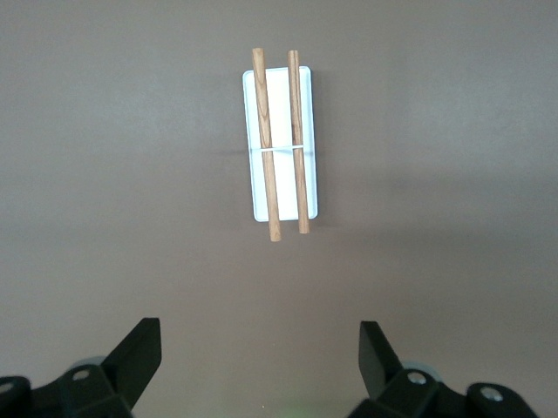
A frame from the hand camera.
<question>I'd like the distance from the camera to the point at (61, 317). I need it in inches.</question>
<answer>Roughly 24.5 in from the viewpoint.</answer>
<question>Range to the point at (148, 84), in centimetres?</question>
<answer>53.9 cm.</answer>
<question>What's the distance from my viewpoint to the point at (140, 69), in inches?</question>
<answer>Approximately 21.1 in.</answer>
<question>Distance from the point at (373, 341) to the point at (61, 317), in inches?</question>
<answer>Estimated: 26.8 in.</answer>
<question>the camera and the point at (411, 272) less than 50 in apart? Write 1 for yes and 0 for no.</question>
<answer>1</answer>
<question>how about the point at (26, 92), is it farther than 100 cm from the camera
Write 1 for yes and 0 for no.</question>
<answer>0</answer>
